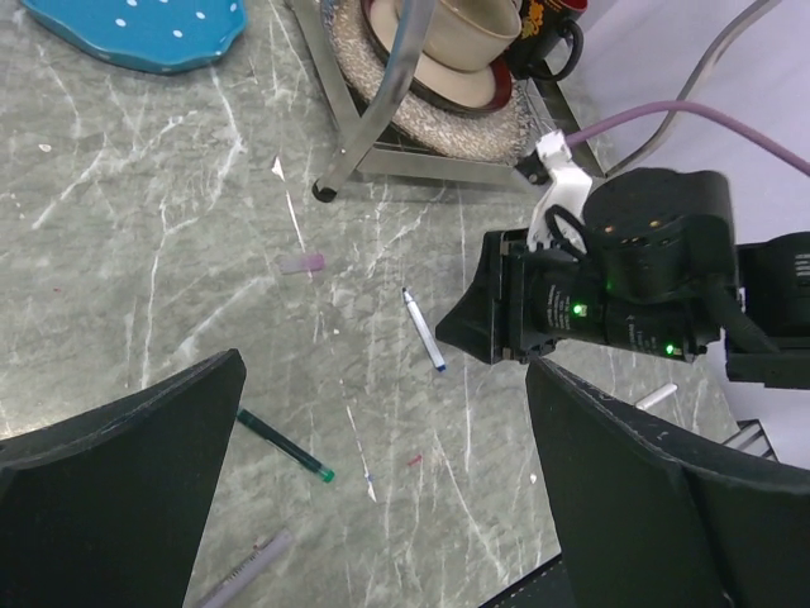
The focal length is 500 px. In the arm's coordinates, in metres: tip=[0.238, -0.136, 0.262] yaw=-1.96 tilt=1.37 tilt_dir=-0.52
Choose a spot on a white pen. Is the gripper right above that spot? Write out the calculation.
White pen: pixel (432, 347)
Where the gripper would land: (209, 466)
Offset right in the picture ≈ 0.184 m
Offset up in the picture ≈ 0.124 m
Picture right, in the arm's axes = (cos(yaw), sin(yaw)) = (cos(-1.96), sin(-1.96)) = (-0.379, -0.925)
Picture up, in the arm's axes = (-sin(yaw), cos(yaw)) = (0.925, -0.379)
Move = offset right * picture right + offset up * picture up = 0.184 * (-0.379, -0.925) + 0.124 * (0.925, -0.379) = (0.045, -0.217) m
Goal = tip + move = (0.238, -0.136) + (0.045, -0.217) = (0.283, -0.353) m
Distance to move = sqrt(0.045^2 + (-0.217)^2) = 0.222 m
Lined up (within 0.02 m)? 0.222 >= 0.02, so no
